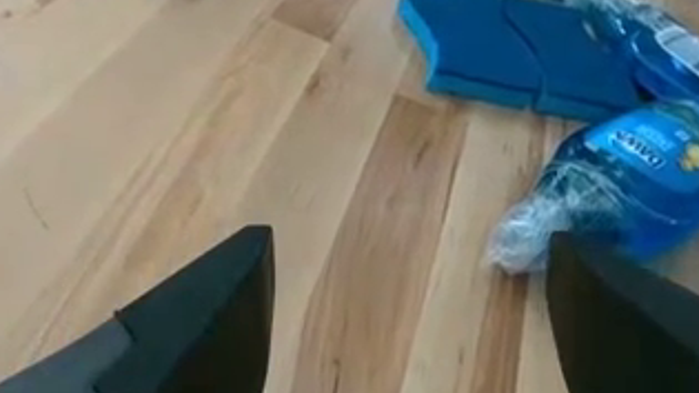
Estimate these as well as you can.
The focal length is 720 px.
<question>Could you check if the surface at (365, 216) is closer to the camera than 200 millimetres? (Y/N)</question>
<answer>N</answer>
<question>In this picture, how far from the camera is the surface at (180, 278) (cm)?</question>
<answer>8.6 centimetres</answer>
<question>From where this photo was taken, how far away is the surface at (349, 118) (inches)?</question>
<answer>14.5 inches</answer>
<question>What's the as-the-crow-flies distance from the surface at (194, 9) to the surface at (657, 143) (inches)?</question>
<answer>10.0 inches</answer>
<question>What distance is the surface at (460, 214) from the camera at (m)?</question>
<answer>0.345 metres</answer>
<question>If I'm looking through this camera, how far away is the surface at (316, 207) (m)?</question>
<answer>0.321 metres</answer>
